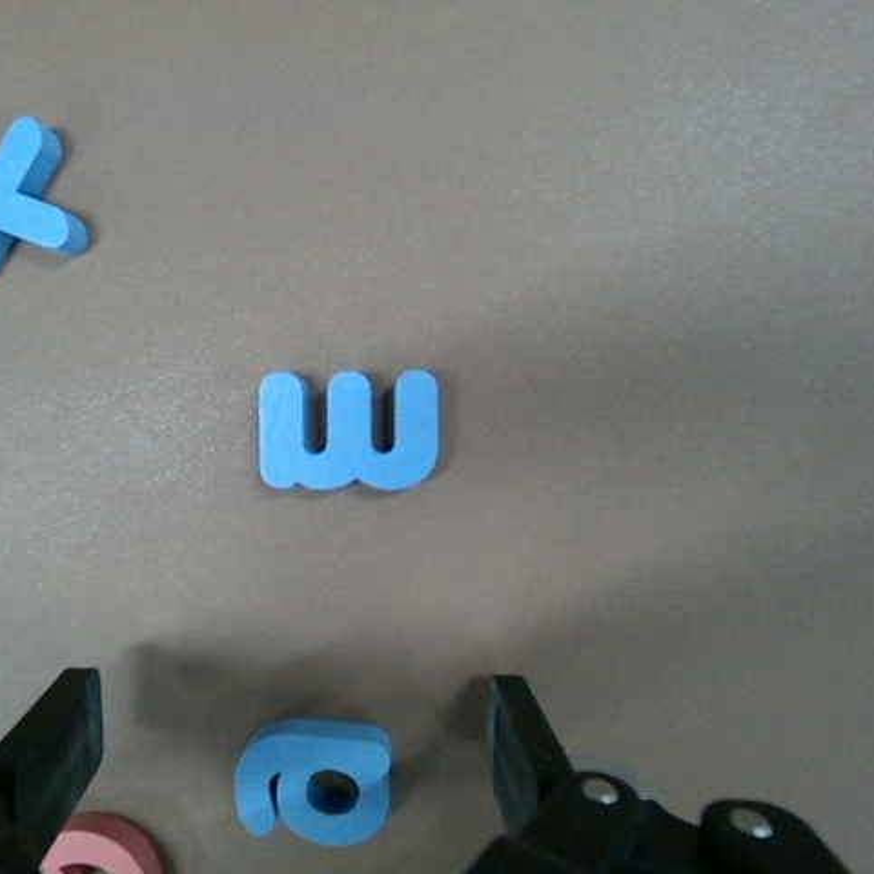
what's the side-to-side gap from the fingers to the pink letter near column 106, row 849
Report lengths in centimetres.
Left 4.1 centimetres
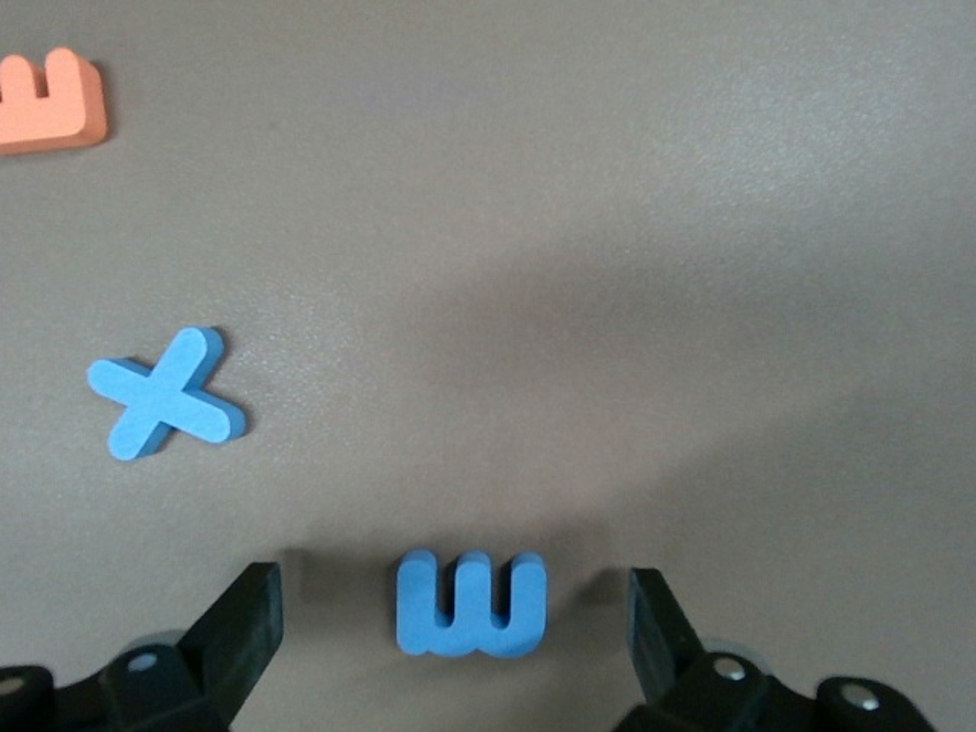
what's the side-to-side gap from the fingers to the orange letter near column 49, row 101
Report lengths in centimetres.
Left 9.5 centimetres
